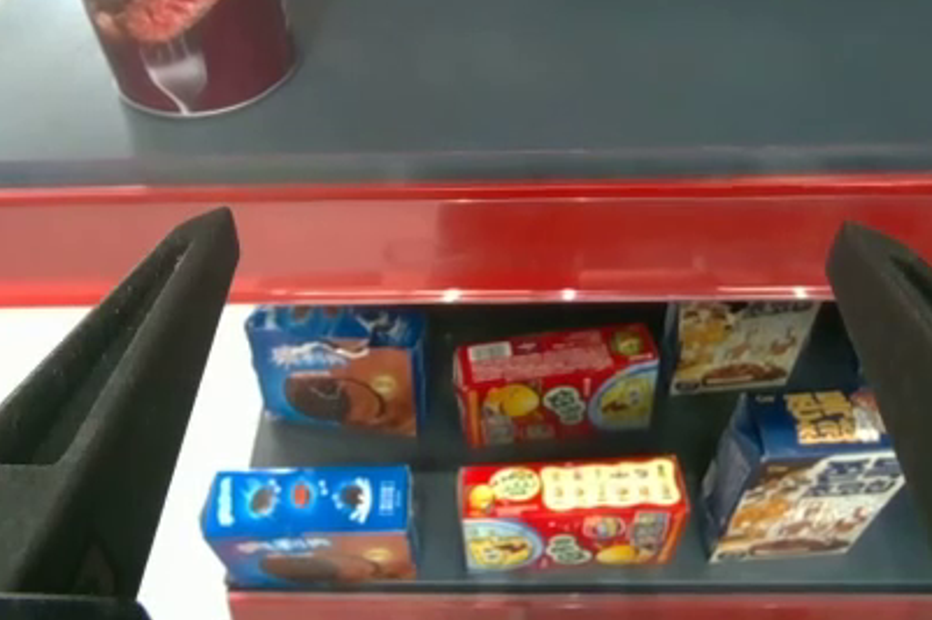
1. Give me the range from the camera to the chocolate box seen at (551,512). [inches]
Looks like 18.5 inches.
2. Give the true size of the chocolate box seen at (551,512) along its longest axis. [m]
Around 0.141 meters long.
